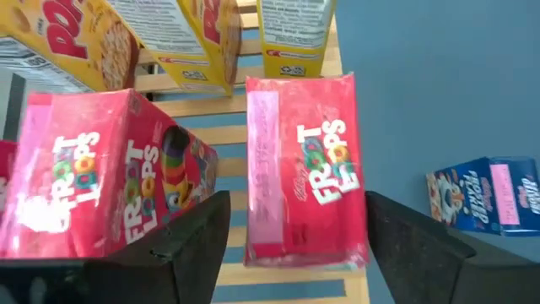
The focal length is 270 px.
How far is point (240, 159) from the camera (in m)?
0.22
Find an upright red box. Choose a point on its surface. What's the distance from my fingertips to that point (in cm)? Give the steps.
Where the fingertips would meet: at (297, 202), depth ~ 11.0 cm
Upright red box: at (308, 178), depth ~ 9.4 cm
Forward = object depth - fingertip depth = 9.4 - 11.0 = -1.6 cm
Right of the fingertips ~ 0.2 cm
Down from the fingertips ~ -1.1 cm
Total distance = sqrt(forward**2 + right**2 + down**2) = sqrt((-1.6)**2 + 0.2**2 + (-1.1)**2) = 2.0 cm
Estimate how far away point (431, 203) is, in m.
0.36
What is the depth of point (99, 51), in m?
0.20
